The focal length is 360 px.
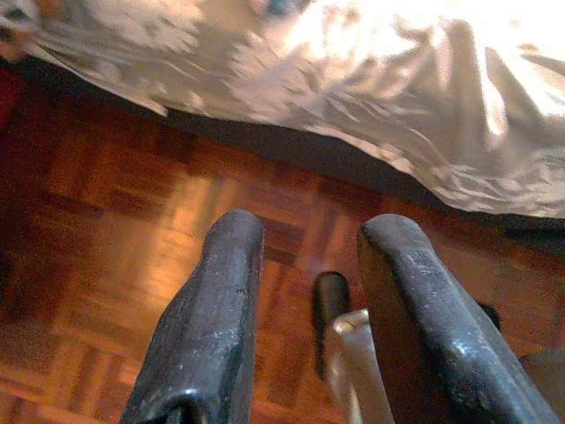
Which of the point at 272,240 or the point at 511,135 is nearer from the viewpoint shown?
the point at 511,135

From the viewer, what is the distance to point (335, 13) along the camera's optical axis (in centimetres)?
28.6

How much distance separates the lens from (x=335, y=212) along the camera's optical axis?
703 mm

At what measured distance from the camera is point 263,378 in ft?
2.227

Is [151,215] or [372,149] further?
[151,215]

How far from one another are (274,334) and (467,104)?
0.526m

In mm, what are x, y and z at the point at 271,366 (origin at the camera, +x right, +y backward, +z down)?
(-25, -680, 297)

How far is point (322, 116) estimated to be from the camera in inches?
15.96

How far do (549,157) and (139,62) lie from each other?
0.443 meters

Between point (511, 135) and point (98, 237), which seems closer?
point (511, 135)

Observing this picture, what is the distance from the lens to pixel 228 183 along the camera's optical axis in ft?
2.254

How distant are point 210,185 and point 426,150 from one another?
0.410 m

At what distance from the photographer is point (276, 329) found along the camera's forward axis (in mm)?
685

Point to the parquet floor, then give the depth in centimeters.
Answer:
(97, 221), 66.8 centimeters

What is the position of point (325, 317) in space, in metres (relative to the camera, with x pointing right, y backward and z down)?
(0.072, -0.628, 0.188)

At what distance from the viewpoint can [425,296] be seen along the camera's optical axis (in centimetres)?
6.3

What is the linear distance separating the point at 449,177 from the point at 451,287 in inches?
16.62

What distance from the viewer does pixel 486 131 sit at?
1.122 feet
